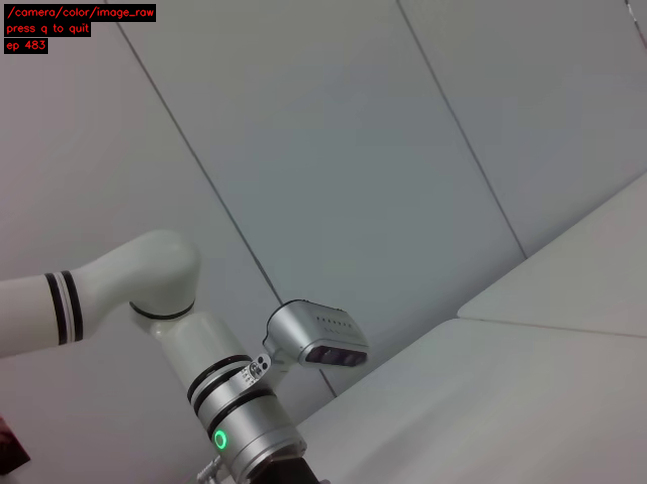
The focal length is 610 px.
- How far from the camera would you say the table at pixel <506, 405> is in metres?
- Roughly 0.618 metres.
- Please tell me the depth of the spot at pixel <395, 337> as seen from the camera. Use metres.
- Maybe 0.941 metres.
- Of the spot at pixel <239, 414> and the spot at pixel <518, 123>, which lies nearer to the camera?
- The spot at pixel <239, 414>, it seems.
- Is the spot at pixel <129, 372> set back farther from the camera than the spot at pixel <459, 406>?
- Yes.
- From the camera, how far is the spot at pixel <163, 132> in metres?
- Somewhere near 0.828 metres.
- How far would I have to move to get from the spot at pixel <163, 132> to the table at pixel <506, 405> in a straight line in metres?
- Around 0.549 metres.
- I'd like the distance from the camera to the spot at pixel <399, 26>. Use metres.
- 0.909 metres.
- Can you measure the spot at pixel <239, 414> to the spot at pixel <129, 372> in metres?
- It's about 0.407 metres.
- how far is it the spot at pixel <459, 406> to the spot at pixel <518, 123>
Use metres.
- It comes to 0.509 metres.
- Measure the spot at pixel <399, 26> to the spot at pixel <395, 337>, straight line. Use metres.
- 0.467 metres
